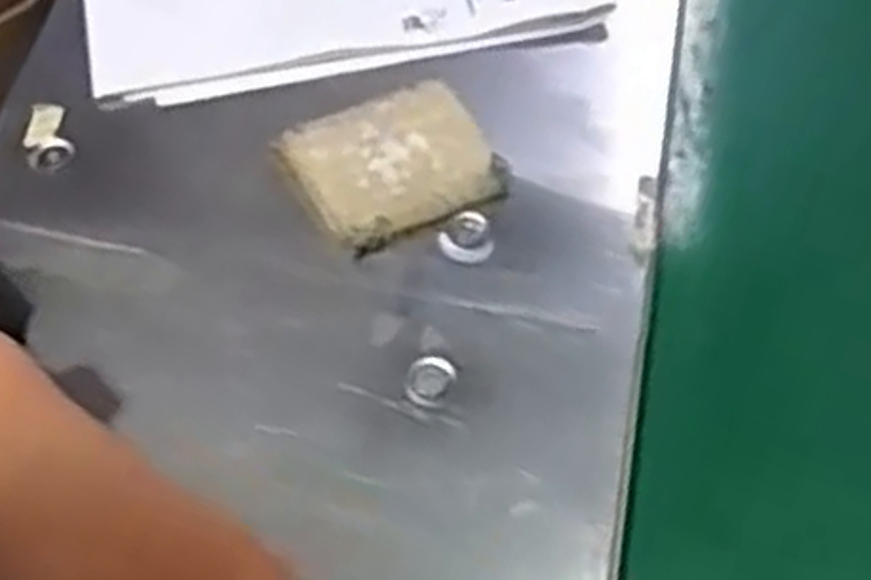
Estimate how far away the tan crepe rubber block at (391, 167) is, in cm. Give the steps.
Edges: (299, 200), (479, 126)
Real span ≈ 6.8 cm
Span in pixels = √((479 − 299)² + (200 − 126)²) = 195 px
Focal length ≈ 1330 px
Depth = focal length × real span ÷ span in pixels = 1330 × 6.8 ÷ 195 = 46.4 cm
